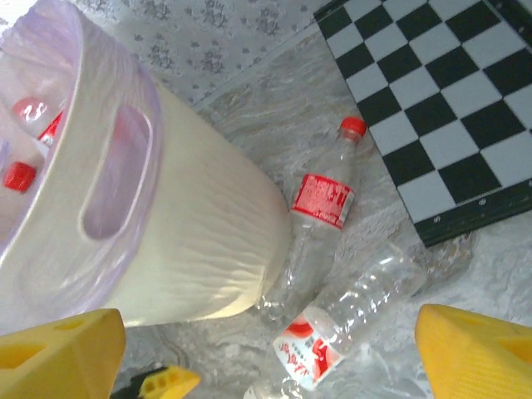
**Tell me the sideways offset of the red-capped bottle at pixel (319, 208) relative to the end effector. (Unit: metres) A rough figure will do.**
0.06 m to the right or so.

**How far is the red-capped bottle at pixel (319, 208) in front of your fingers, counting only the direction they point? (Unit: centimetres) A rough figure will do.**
Approximately 24 cm.

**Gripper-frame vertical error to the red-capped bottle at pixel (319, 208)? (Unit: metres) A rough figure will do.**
Move 0.08 m down.

